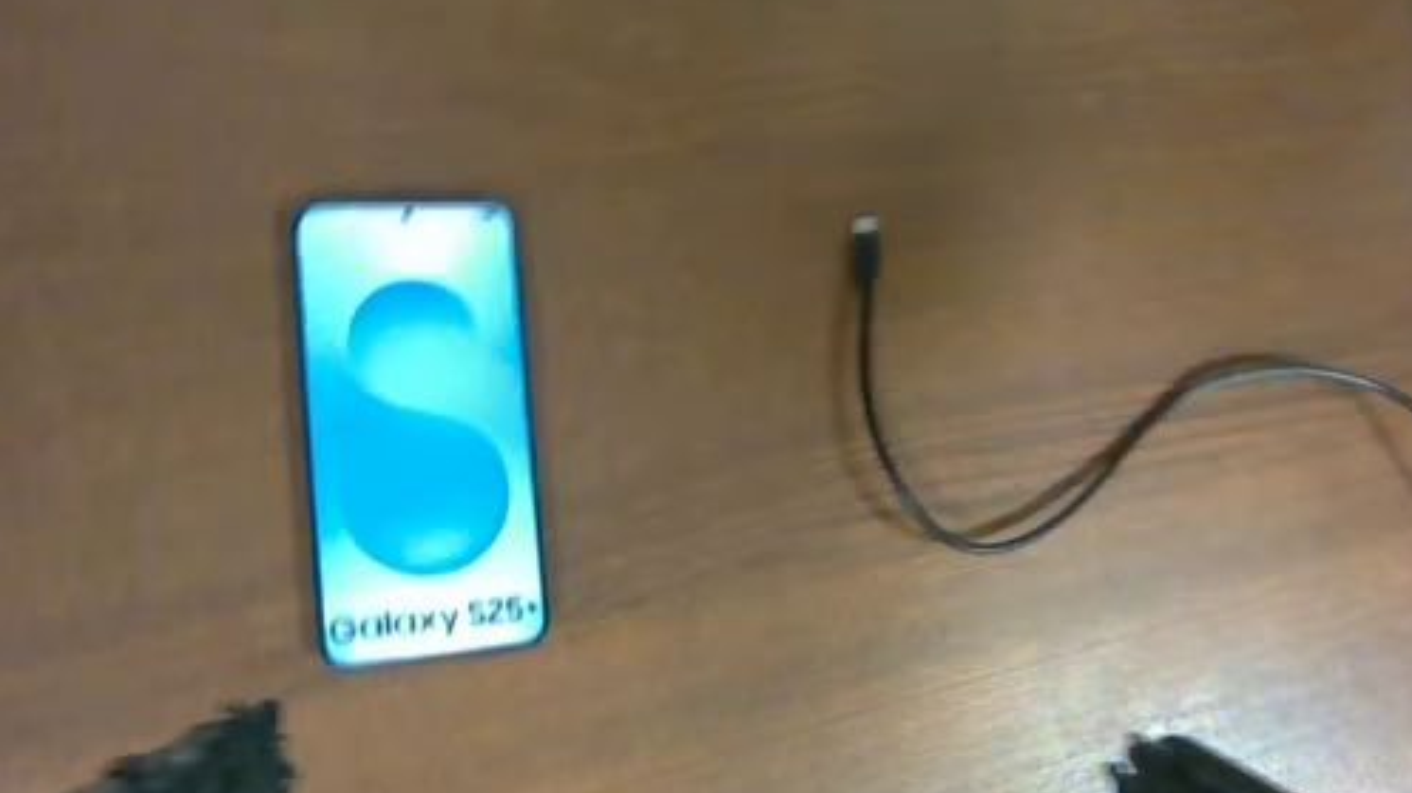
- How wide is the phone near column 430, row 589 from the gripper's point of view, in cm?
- 7.5 cm
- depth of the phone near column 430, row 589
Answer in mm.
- Roughly 318 mm from the viewpoint.
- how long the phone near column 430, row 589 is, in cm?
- close to 16.2 cm
